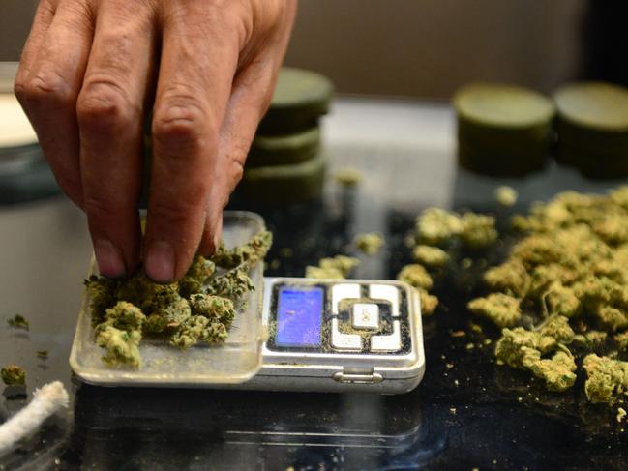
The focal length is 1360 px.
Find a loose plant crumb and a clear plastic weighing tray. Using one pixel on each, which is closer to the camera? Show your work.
Loose plant crumb: pixel (430, 255), depth ≈ 56.5 cm
Clear plastic weighing tray: pixel (194, 358), depth ≈ 46.8 cm
Depths: 46.8 < 56.5
Closer to the camera: clear plastic weighing tray
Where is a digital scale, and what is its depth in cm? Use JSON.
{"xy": [284, 337], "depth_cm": 48.7}
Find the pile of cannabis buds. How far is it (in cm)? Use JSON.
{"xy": [552, 287], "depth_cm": 53.7}
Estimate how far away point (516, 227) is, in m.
0.597
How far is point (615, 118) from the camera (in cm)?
63.0
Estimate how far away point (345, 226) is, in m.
0.596
